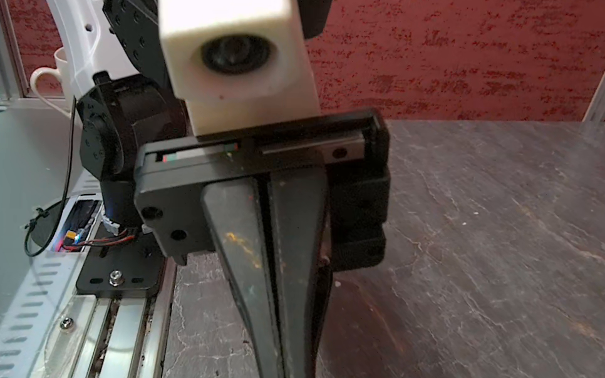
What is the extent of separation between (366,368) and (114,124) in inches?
10.48

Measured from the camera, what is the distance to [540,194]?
560 mm

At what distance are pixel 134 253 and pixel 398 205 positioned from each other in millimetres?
299

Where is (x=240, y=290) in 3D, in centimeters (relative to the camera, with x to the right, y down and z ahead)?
(-2.0, 3.0, 13.5)

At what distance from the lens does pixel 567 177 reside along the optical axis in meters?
0.602

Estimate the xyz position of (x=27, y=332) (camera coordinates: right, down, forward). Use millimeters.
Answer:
(-217, 106, 324)

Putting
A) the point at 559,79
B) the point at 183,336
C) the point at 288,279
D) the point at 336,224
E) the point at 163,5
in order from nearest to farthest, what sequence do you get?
the point at 163,5, the point at 288,279, the point at 336,224, the point at 183,336, the point at 559,79

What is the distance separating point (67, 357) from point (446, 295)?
1.061ft

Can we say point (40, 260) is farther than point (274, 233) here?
Yes

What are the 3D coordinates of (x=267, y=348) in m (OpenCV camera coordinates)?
(-0.011, 0.045, 0.128)

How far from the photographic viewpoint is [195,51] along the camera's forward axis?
0.098 meters

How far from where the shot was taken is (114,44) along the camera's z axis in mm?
336

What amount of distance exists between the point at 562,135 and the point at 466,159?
21.0cm

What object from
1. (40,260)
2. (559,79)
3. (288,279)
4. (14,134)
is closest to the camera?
(288,279)

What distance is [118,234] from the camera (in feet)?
1.326

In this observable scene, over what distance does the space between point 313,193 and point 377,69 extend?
24.14 inches

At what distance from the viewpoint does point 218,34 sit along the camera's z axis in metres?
0.092

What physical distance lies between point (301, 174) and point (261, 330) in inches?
2.00

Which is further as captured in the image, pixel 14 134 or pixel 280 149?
pixel 14 134

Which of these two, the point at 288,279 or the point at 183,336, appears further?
the point at 183,336

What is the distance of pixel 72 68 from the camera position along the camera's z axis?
1.151ft

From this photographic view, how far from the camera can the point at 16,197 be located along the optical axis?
44.9 centimetres

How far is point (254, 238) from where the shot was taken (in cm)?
14.1
